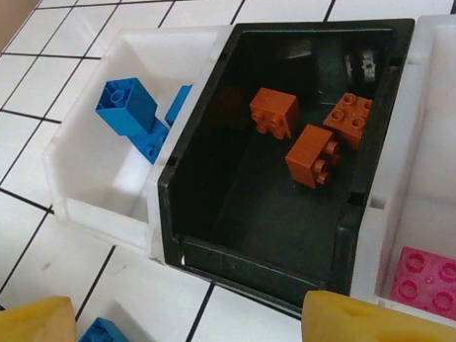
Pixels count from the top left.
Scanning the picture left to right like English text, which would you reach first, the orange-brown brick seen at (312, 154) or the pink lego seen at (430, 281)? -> the orange-brown brick
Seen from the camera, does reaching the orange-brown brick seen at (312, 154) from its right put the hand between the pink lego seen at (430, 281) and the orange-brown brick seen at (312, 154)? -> yes
